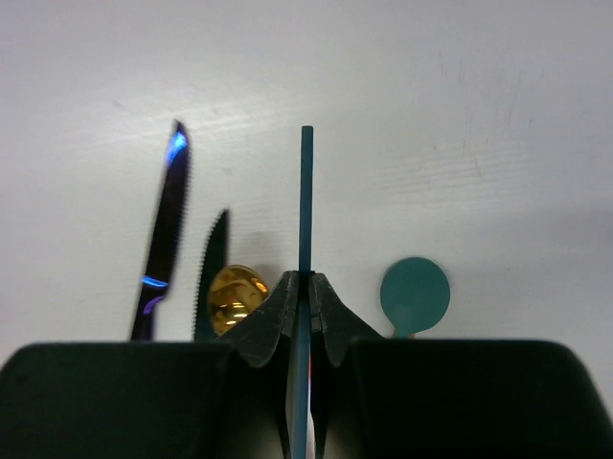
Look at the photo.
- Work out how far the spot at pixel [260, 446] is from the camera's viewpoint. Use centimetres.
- about 6.9 cm
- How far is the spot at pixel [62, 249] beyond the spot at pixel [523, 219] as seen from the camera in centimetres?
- about 4.0 cm
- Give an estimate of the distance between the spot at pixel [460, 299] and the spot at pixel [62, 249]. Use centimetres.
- about 27.7 cm
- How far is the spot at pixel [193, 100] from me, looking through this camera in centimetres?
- about 24.7 cm
